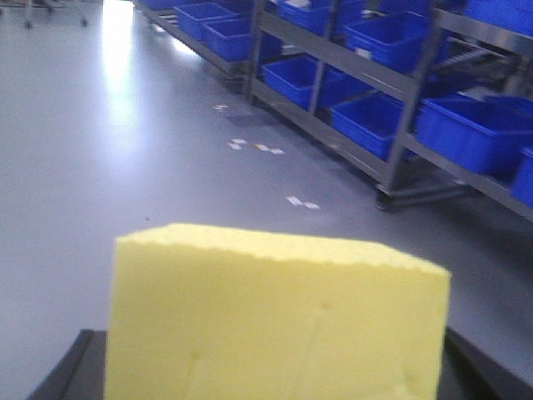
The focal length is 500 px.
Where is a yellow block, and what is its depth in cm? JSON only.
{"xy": [280, 358], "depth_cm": 8.2}
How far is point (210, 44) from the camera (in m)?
3.427
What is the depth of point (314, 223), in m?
2.134
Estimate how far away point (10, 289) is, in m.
1.534
